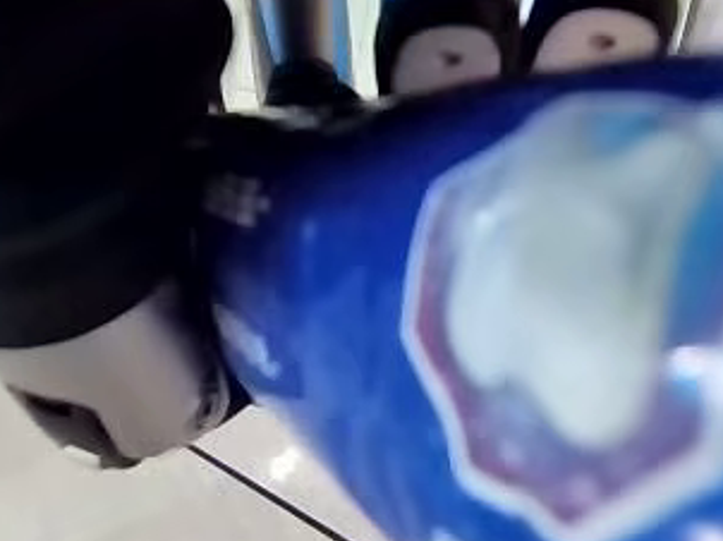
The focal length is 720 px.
In this photo, of the surface at (305, 39) and the surface at (453, 240), the one closer to the camera is the surface at (453, 240).
Between the surface at (549, 32) and the tube located at (664, 374), the one that lies farther from the camera is the surface at (549, 32).
The camera is separated from the surface at (161, 470) by 581 mm.
